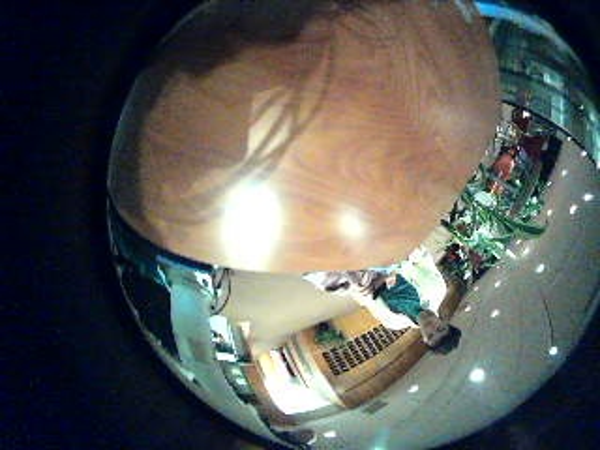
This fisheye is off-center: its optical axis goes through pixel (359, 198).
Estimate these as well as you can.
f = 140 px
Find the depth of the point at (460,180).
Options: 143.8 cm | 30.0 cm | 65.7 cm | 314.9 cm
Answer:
30.0 cm
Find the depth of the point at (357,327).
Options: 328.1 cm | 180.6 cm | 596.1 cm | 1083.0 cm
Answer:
328.1 cm
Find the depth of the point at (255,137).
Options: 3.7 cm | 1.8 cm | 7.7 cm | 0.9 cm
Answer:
7.7 cm
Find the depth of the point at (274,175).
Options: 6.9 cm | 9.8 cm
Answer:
9.8 cm
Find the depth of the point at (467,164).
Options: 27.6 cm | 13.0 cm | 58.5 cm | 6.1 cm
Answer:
27.6 cm
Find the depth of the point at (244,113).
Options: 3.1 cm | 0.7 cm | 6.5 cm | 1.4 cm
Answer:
6.5 cm
